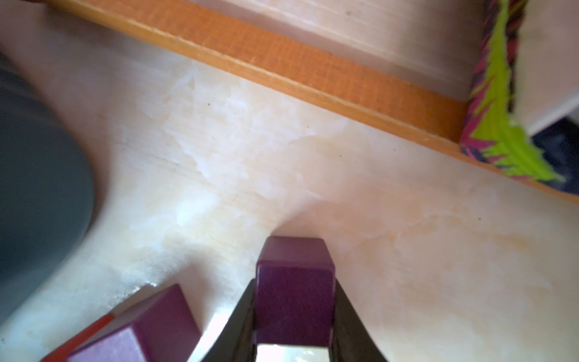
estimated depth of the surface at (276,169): 104 mm
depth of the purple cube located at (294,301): 75 mm
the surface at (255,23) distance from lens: 106 mm
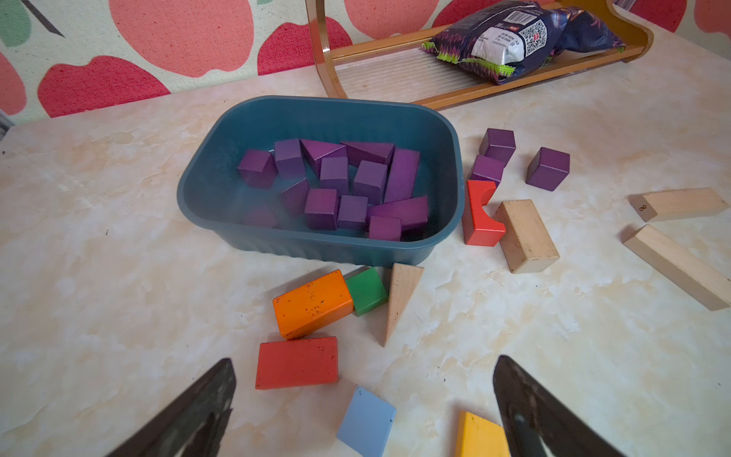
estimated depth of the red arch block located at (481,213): 242 mm
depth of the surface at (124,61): 395 mm
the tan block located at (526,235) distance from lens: 227 mm
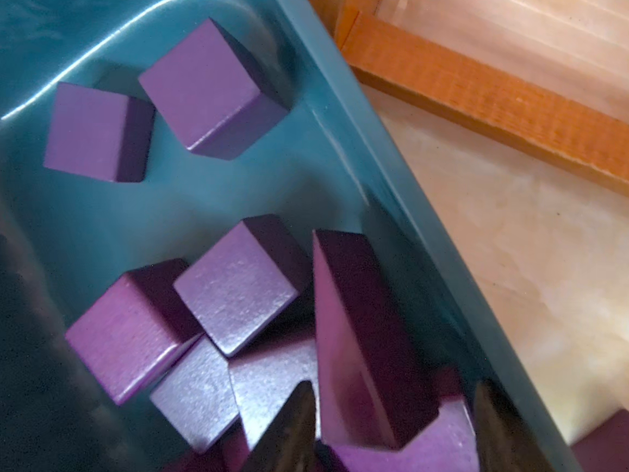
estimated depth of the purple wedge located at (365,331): 104 mm
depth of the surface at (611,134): 99 mm
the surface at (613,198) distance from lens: 120 mm
